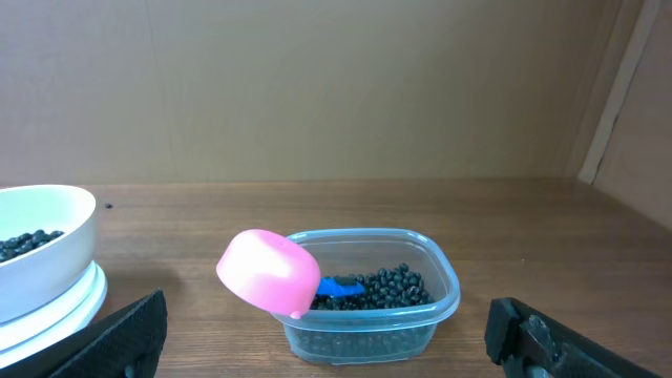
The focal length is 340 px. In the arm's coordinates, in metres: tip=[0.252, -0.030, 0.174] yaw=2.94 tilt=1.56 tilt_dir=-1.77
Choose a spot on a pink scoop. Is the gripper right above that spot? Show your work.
Pink scoop: pixel (267, 268)
Where the gripper would land: below the picture
Gap right in the picture ~ -0.041 m
Gap up in the picture ~ 0.104 m
Picture right, in the arm's axes = (cos(yaw), sin(yaw)) = (cos(2.94), sin(2.94)) = (-0.980, 0.200)
Picture up, in the arm's axes = (-sin(yaw), cos(yaw)) = (-0.200, -0.980)
Move = gap right * picture right + gap up * picture up = -0.041 * (-0.980, 0.200) + 0.104 * (-0.200, -0.980) = (0.019, -0.110) m
New position = tip + move = (0.252, -0.030) + (0.019, -0.110) = (0.271, -0.140) m
Length of the move = sqrt(0.019**2 + (-0.110)**2) = 0.112 m
Lined up (within 0.02 m)? 0.112 >= 0.02, so no
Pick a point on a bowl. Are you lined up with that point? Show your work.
Bowl: pixel (47, 208)
Where the gripper would land: below the picture
Gap right in the picture ~ -0.311 m
Gap up in the picture ~ 0.251 m
Picture right, in the arm's axes = (cos(yaw), sin(yaw)) = (cos(2.94), sin(2.94)) = (-0.980, 0.200)
Picture up, in the arm's axes = (-sin(yaw), cos(yaw)) = (-0.200, -0.980)
Move = gap right * picture right + gap up * picture up = -0.311 * (-0.980, 0.200) + 0.251 * (-0.200, -0.980) = (0.255, -0.308) m
New position = tip + move = (0.252, -0.030) + (0.255, -0.308) = (0.507, -0.338) m
Length of the move = sqrt(0.255**2 + (-0.308)**2) = 0.400 m
Lined up (within 0.02 m)? 0.400 >= 0.02, so no
